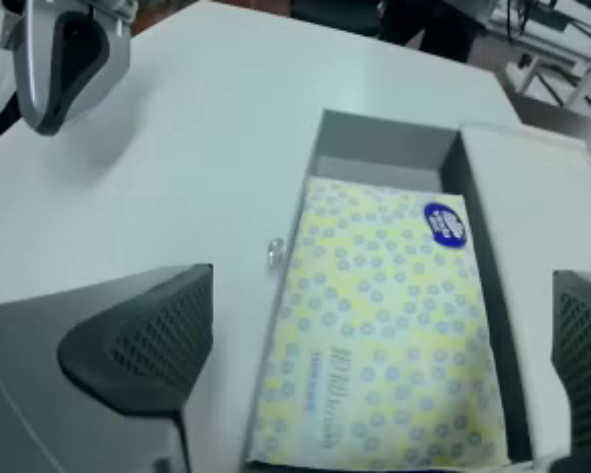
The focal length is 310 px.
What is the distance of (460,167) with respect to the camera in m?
0.233

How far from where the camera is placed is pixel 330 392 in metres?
0.137

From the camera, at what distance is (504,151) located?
0.215 m

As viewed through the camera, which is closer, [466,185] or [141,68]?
[466,185]

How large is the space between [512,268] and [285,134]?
0.246 meters

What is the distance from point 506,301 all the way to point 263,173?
0.219 m

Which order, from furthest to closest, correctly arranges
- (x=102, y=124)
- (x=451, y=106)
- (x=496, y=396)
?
(x=451, y=106), (x=102, y=124), (x=496, y=396)

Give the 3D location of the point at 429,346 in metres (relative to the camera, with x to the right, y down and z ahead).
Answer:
(0.061, 0.056, 0.145)

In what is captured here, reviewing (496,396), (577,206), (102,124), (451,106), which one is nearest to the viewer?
(496,396)

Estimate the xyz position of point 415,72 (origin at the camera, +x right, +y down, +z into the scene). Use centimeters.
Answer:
(19.4, -26.5, 42.7)

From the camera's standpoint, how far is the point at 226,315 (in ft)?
0.717

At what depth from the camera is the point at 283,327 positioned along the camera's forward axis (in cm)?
15.6

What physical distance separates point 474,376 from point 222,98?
1.165 feet

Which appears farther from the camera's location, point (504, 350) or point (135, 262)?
point (135, 262)

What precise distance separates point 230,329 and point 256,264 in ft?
0.162

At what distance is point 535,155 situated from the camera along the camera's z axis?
21.3 cm

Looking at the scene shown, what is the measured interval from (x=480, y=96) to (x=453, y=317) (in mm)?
435

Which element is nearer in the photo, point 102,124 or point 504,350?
point 504,350

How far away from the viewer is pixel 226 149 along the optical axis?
0.298 m

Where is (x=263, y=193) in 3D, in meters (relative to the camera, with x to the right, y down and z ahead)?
(-0.029, -0.036, 0.273)

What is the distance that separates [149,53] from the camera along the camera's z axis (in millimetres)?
390

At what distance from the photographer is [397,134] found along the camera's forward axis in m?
0.256

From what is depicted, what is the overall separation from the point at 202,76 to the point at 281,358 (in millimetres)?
359
